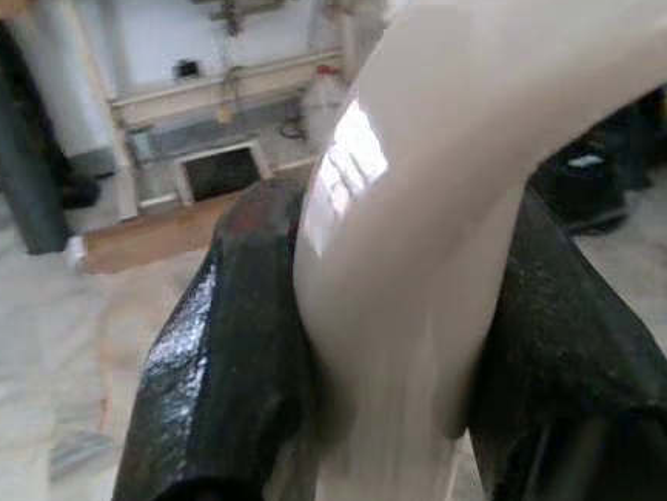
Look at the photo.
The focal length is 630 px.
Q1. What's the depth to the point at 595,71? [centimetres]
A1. About 7.4 cm

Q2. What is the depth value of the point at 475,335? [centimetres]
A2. About 6.8 cm

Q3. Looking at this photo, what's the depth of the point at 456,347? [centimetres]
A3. About 6.8 cm

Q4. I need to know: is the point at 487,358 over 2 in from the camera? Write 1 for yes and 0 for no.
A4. 1

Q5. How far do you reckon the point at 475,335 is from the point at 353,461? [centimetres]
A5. About 2.5 cm

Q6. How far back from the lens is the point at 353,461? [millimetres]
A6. About 81 mm

